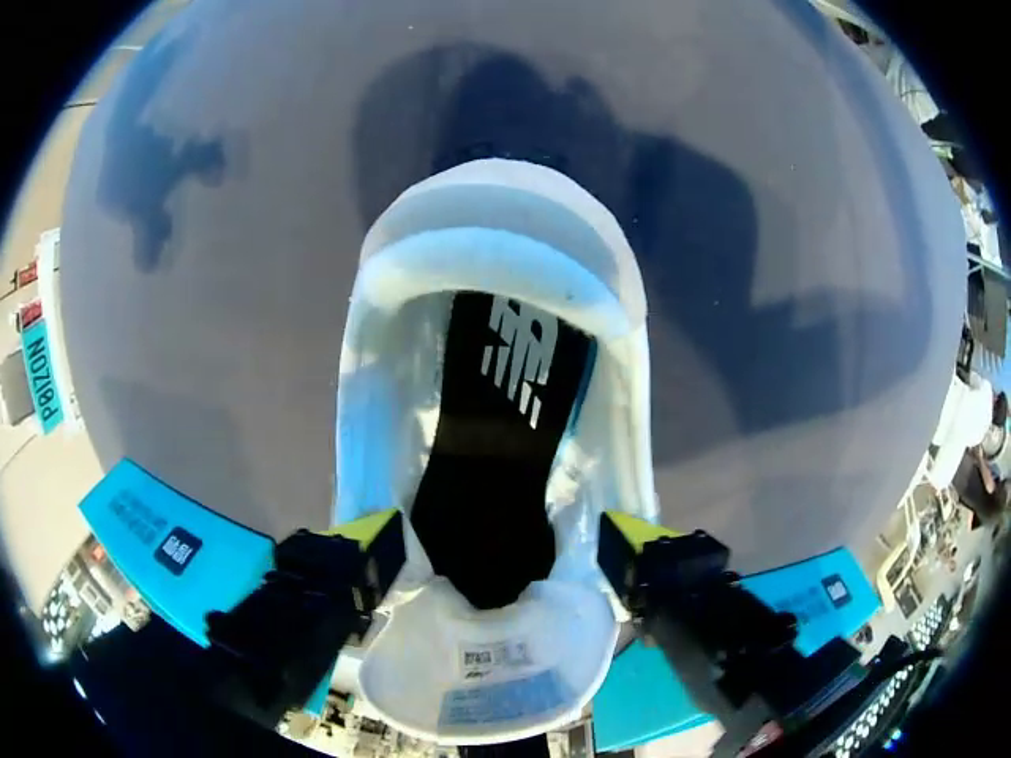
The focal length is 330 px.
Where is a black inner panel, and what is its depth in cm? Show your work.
Location: (498, 425)
Edges: (434, 441), (551, 464)
Apparent size = sqrt((551 - 434)^2 + (464 - 441)^2) = 119 px
Actual size: about 5.2 cm
Distance from the camera = focal length * actual size / apparent size = 330 * 5.2 / 119 = 14.4 cm
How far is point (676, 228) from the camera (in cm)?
13.8
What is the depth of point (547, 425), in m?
0.129
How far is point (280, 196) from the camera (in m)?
0.135
